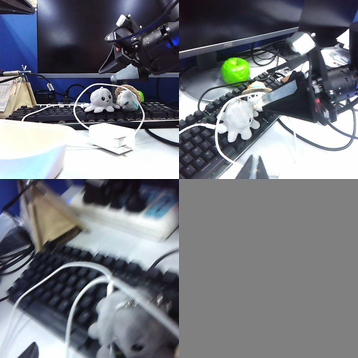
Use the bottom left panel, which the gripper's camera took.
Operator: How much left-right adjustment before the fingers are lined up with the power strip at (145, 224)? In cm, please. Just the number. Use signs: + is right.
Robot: 9.7
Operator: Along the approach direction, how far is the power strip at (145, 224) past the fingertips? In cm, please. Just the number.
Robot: 24.3
